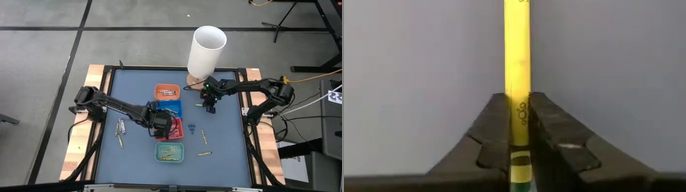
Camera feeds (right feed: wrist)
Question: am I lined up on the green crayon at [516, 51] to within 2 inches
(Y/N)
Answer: Y

